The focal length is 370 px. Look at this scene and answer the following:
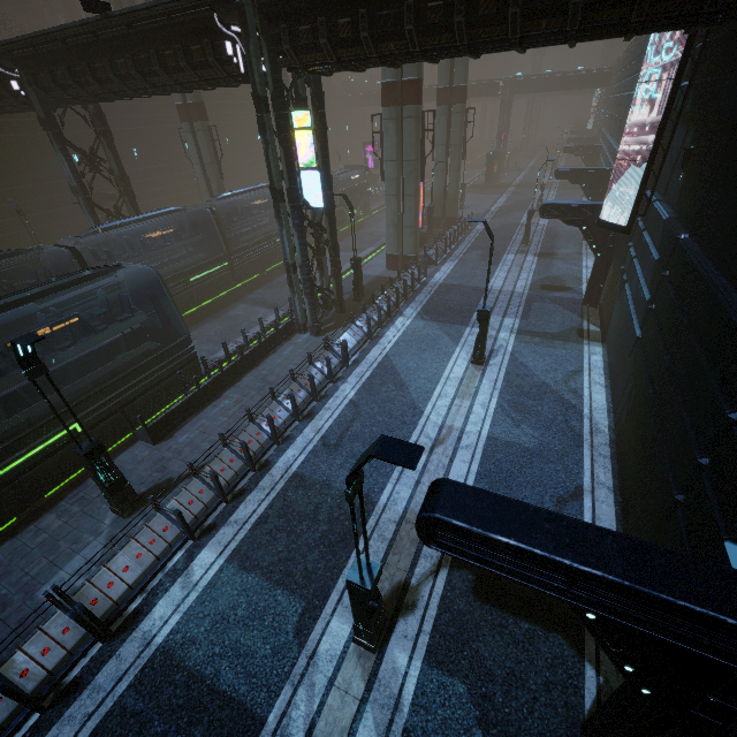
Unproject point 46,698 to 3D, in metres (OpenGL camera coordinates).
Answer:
(-6.10, -6.25, -6.98)

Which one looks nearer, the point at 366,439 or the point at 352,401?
the point at 366,439

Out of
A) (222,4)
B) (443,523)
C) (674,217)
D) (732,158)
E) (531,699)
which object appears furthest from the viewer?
(222,4)

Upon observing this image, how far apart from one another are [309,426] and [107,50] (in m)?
16.2

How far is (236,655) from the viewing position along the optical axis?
7.41 m

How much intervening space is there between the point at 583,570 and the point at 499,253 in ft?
86.3

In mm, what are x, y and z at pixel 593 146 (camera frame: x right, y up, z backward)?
(23502, 23141, -38469)

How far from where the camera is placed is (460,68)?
26.2m

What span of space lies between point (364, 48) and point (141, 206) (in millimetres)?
33475

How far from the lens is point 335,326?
1886 centimetres

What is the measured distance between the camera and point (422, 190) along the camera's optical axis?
90.6ft

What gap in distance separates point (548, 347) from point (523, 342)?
1.05 meters

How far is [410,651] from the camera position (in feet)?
24.0

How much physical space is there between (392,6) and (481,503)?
42.6 ft

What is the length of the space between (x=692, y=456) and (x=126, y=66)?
21299 mm

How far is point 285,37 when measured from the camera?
11227mm

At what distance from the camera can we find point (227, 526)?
9797 mm

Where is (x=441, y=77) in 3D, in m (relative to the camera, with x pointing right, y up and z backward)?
(5.34, 21.22, -26.89)

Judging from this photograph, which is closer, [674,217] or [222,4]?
[674,217]

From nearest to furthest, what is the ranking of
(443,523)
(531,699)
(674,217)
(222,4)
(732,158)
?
(443,523), (531,699), (732,158), (674,217), (222,4)

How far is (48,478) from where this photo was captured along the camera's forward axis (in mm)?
10938

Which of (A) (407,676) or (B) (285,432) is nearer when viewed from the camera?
(A) (407,676)

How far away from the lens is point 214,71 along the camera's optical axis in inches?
518
